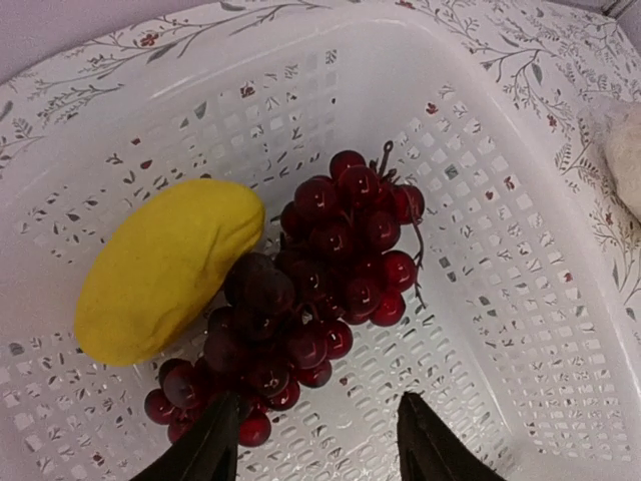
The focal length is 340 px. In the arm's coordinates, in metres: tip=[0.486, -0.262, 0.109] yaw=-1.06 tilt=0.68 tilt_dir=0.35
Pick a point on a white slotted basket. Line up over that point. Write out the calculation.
White slotted basket: at (501, 200)
Going straight down, the gripper lands at: (302, 373)
Error right in the picture ≈ 0.091 m
Error up in the picture ≈ 0.078 m
Picture right, in the arm's axes = (cos(yaw), sin(yaw)) = (cos(-1.06), sin(-1.06)) = (0.489, -0.872)
Picture up, in the arm's axes = (-sin(yaw), cos(yaw)) = (0.872, 0.489)
Move = error right · picture right + error up · picture up = 0.091 · (0.489, -0.872) + 0.078 · (0.872, 0.489) = (0.113, -0.041) m
New position = tip + move = (0.486, -0.262) + (0.113, -0.041) = (0.599, -0.303) m
Length of the move = √(0.113² + (-0.041)²) = 0.120 m
Lined up already (within 0.02 m)? 0.120 ≥ 0.02, so no
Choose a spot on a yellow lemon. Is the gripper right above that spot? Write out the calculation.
Yellow lemon: at (165, 266)
Going straight down, the gripper lands at: (302, 373)
Error right in the picture ≈ -0.060 m
Error up in the picture ≈ 0.047 m
Picture right, in the arm's axes = (cos(yaw), sin(yaw)) = (cos(-1.06), sin(-1.06)) = (0.489, -0.872)
Picture up, in the arm's axes = (-sin(yaw), cos(yaw)) = (0.872, 0.489)
Move = error right · picture right + error up · picture up = -0.060 · (0.489, -0.872) + 0.047 · (0.872, 0.489) = (0.012, 0.075) m
New position = tip + move = (0.486, -0.262) + (0.012, 0.075) = (0.498, -0.187) m
Length of the move = √(0.012² + 0.075²) = 0.076 m
Lined up (within 0.02 m)? 0.076 ≥ 0.02, so no
